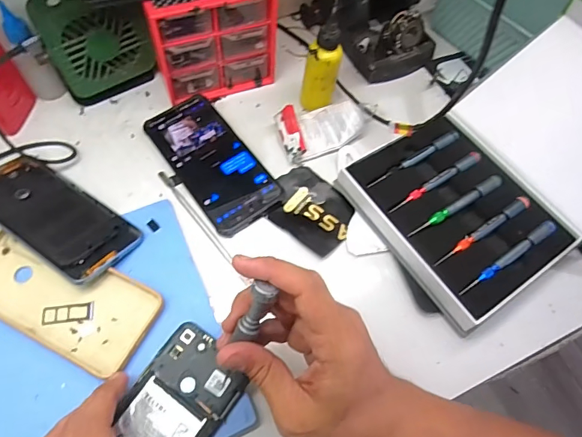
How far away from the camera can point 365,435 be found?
0.28 meters

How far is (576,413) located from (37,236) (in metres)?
1.24

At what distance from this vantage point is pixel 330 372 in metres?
0.26

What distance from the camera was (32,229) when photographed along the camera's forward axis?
38.7 centimetres

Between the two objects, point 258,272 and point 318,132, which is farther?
point 318,132

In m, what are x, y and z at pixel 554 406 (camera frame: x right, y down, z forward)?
(0.638, 0.455, 1.058)

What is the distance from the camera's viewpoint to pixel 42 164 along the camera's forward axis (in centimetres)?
44.5

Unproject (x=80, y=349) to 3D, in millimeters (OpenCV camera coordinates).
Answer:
(-172, 107, 356)

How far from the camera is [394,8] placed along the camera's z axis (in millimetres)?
543

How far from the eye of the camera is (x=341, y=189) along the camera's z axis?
44.6 cm

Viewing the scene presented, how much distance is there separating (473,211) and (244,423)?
28.4cm

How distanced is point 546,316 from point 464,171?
15.6 centimetres

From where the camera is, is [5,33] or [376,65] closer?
[5,33]

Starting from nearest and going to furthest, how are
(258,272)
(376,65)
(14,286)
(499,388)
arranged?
(258,272) < (14,286) < (376,65) < (499,388)

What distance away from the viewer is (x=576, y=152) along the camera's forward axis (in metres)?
0.44

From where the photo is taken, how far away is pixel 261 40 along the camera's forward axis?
1.583ft

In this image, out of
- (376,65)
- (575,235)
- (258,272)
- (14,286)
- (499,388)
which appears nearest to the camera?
(258,272)

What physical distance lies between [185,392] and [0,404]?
14.2cm

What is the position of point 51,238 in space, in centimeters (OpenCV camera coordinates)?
(-21.1, 1.7, 38.5)

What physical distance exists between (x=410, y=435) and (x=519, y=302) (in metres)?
0.19

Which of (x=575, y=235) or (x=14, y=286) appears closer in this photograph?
(x=14, y=286)

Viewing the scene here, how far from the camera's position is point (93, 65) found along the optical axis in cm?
45.5

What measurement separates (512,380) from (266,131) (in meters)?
0.98
